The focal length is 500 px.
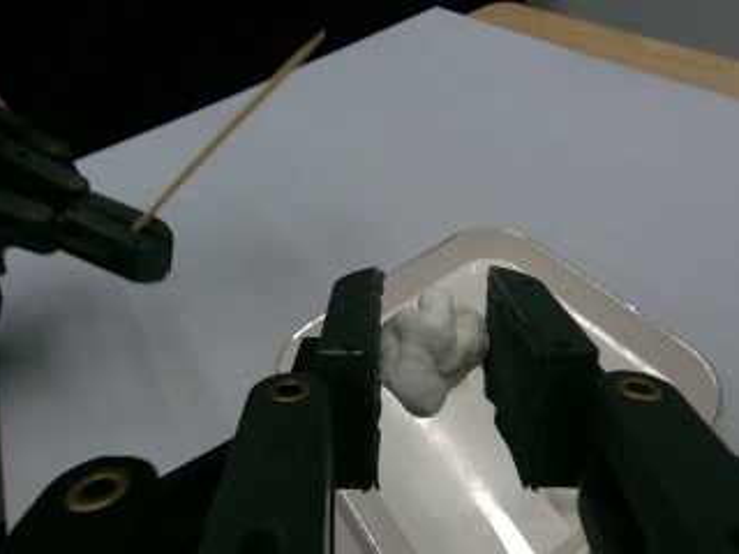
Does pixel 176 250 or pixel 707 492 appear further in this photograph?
pixel 176 250

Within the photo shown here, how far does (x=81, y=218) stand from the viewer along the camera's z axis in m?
0.204

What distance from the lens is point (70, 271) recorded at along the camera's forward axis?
357mm

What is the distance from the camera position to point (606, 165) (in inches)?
12.79

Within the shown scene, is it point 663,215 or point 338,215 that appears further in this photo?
point 338,215

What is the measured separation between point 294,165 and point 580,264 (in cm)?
23.1

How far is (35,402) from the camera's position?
280mm

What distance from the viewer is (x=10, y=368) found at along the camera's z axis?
0.302 meters

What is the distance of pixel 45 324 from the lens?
323mm

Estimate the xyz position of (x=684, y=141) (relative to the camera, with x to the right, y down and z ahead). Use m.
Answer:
(0.212, -0.091, 0.326)

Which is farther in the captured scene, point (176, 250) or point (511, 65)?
point (511, 65)

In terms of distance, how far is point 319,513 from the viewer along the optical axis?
50 mm

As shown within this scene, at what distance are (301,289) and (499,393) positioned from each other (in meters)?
0.220

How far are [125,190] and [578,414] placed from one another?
424 millimetres

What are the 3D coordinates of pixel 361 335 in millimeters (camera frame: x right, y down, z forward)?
(-1, 9, 79)

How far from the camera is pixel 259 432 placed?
0.061 metres

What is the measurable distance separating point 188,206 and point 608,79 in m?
0.349

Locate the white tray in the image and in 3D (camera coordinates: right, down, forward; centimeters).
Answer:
(643, 347), at (12.3, 3.2, 22.0)
